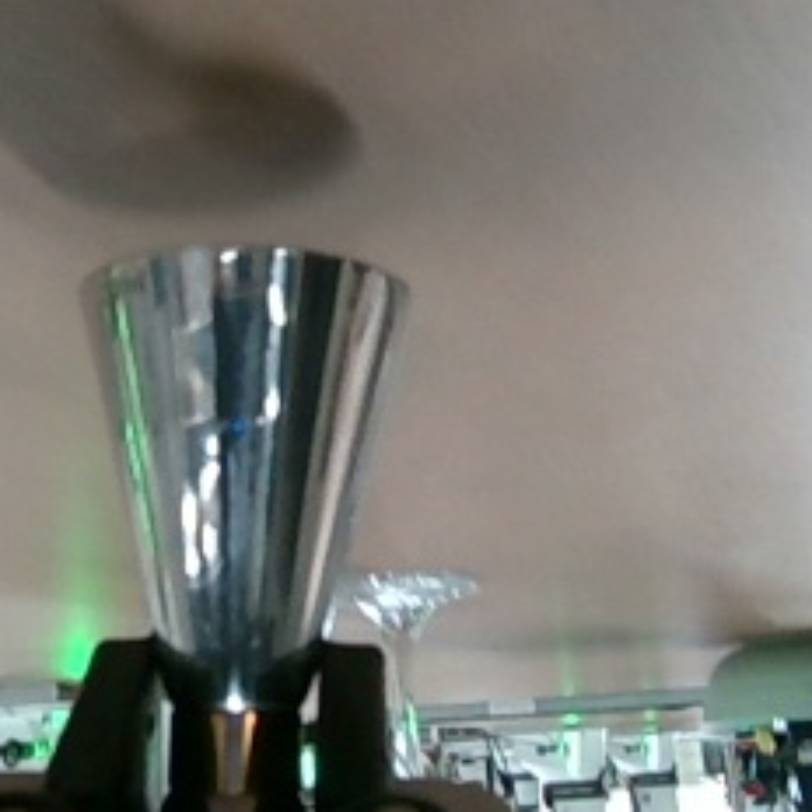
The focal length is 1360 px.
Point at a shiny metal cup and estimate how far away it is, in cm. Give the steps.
Position in the image: (239, 421)
Edge pixels: (167, 650), (259, 248)
Span in the image = sqrt((259 - 167)^2 + (650 - 248)^2) = 412 px
Physical span ≈ 4.4 cm
Depth = focal length * physical span / span in the image = 1360 * 4.4 / 412 = 14.5 cm
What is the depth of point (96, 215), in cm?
18.1
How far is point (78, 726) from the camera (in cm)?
13.9
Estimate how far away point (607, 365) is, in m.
0.262
